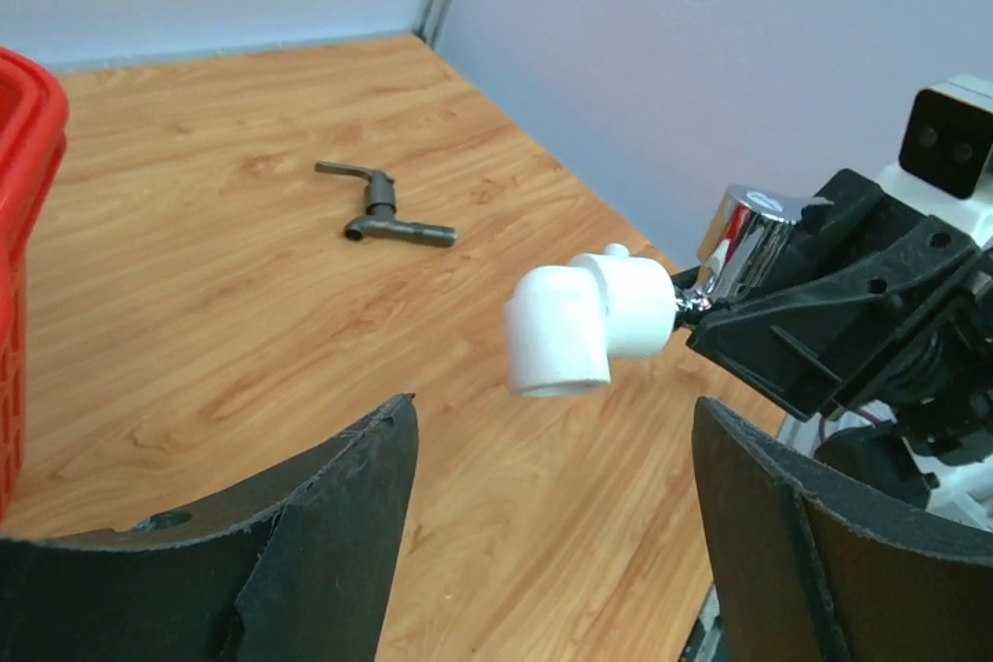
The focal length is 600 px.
The sideways correction needed to align the end effector with the white elbow fitting at (590, 309) is 1.1cm right.
Only counting the approach direction, the white elbow fitting at (590, 309) is forward of the fingertip plane by 4.8cm.
